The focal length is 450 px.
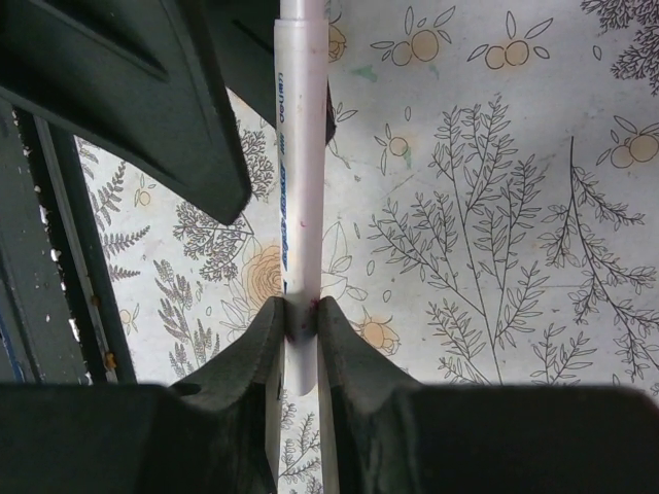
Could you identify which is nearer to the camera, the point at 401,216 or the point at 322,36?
the point at 322,36

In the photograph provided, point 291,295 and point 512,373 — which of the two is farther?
point 512,373

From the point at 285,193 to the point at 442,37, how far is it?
116 mm

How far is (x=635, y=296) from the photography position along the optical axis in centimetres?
18.7

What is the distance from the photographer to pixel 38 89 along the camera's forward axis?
9.9cm

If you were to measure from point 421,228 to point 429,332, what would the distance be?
4.9cm

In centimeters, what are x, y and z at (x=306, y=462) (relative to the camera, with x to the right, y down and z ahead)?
(-1.3, 11.8, 24.1)

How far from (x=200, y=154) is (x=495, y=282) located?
0.484ft

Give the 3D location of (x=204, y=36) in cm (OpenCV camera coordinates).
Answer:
(-2.6, -4.4, 9.2)

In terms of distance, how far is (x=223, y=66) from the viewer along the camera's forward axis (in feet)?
0.524

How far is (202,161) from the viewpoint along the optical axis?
0.102m

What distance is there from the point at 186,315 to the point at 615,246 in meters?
0.209

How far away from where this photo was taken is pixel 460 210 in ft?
0.654

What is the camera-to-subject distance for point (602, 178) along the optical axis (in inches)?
7.22

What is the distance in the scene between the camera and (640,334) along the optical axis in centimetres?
18.9

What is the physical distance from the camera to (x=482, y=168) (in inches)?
7.65

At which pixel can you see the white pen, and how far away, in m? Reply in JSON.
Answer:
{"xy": [300, 206], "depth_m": 0.121}
